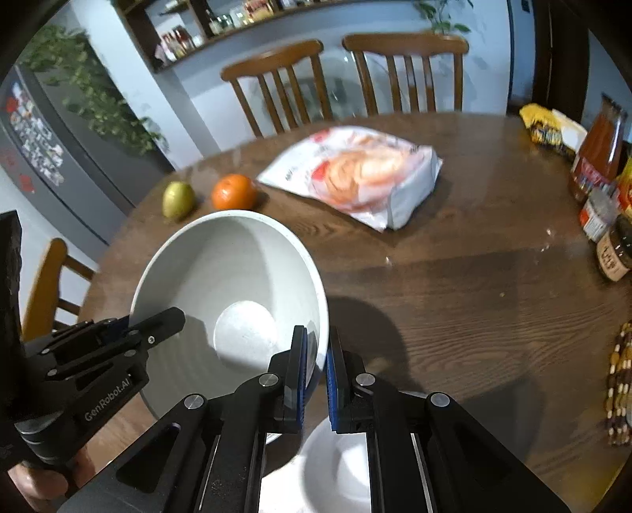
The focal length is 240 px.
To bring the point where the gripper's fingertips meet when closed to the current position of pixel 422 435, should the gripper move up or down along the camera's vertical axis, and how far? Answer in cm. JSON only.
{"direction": "down", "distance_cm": 1.9}

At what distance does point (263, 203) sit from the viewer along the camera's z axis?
32.8 cm

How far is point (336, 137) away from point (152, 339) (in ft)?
1.127

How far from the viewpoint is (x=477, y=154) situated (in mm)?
278

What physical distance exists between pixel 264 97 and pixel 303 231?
0.928m

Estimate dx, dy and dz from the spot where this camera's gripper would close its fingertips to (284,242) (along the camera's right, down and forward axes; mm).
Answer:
(-18, -51, 5)

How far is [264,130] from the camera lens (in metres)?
1.143

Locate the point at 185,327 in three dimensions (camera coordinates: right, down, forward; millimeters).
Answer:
(-97, 44, 164)

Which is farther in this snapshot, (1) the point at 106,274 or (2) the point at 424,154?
(1) the point at 106,274

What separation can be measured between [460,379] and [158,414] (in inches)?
8.75

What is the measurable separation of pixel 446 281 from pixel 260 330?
171 millimetres

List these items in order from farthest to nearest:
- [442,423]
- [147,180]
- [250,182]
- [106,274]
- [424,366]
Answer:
[147,180]
[106,274]
[250,182]
[424,366]
[442,423]

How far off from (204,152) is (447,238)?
1.372 m

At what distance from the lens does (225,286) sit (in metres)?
0.175

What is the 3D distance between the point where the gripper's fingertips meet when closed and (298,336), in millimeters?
22

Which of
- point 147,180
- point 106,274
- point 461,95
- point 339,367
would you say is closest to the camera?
point 339,367

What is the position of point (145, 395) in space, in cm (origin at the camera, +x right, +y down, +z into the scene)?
(-10.6, 7.9, 11.0)

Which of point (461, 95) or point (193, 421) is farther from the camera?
point (461, 95)

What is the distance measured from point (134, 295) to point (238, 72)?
104.5cm

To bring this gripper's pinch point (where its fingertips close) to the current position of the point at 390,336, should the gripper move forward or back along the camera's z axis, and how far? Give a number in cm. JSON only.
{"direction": "forward", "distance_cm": 6.7}

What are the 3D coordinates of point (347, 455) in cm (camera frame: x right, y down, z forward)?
(2.6, 14.6, 14.8)

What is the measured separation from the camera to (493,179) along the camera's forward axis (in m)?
0.247

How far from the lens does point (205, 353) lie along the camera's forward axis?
0.166 m

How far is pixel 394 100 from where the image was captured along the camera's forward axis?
2.306 feet

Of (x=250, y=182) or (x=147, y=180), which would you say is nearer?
(x=250, y=182)

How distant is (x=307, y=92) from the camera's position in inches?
37.84

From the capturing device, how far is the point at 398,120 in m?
0.365
